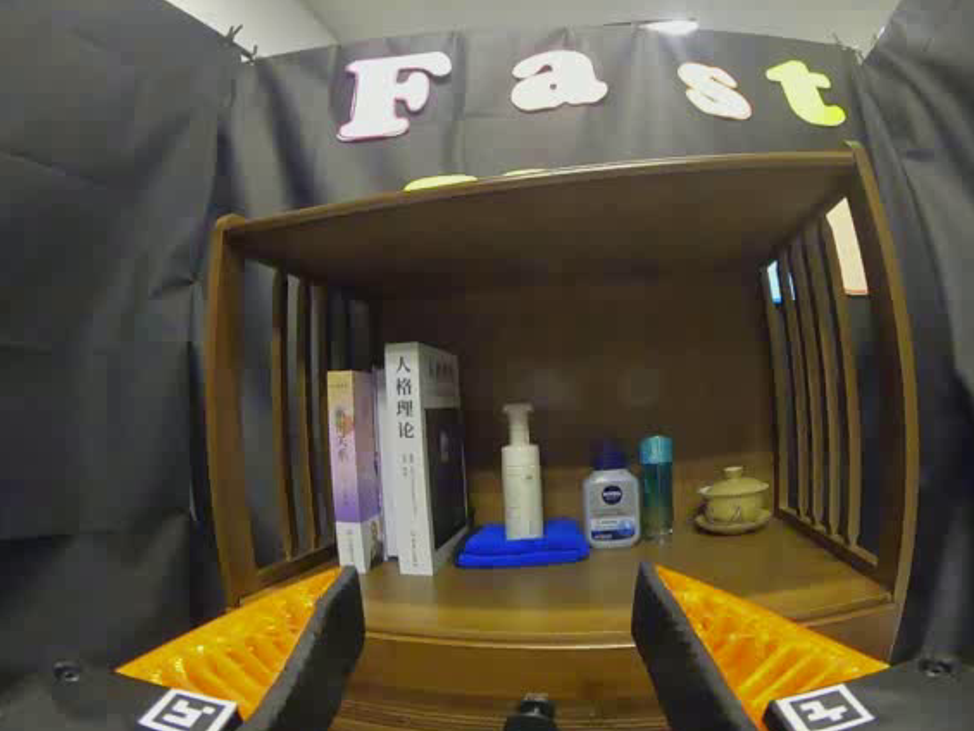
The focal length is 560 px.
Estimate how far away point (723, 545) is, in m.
0.54
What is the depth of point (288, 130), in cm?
124.2
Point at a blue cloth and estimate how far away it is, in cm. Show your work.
Location: (488, 549)
Edges: (461, 549), (585, 539)
Apparent size = sqrt((585 - 461)**2 + (549 - 539)**2) = 124 px
Physical size ~ 12.8 cm
Distance = focal length * physical size / apparent size = 560 * 12.8 / 124 = 57.8 cm
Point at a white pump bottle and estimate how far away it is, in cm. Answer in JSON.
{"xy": [519, 454], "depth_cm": 61.2}
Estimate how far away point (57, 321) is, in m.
0.76
